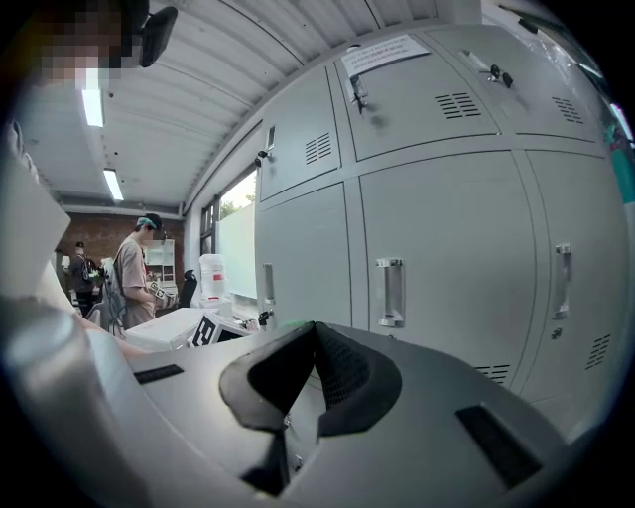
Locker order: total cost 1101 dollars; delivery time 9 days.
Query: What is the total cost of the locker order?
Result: The total cost of the locker order is 1101 dollars.
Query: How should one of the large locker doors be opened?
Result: One should make sure that it is unlocked, grip its handle firmly and pull the door slowly outward.
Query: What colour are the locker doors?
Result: The locker doors are grey.
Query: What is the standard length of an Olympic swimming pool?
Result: An Olympic swimming pool is 50 metres long.
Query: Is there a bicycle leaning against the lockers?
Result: No, there is no bicycle leaning against the lockers.
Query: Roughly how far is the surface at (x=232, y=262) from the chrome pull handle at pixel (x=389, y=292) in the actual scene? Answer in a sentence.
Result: It comes to 92.2in.
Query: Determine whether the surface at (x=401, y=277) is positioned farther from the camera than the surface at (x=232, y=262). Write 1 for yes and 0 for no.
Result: 0
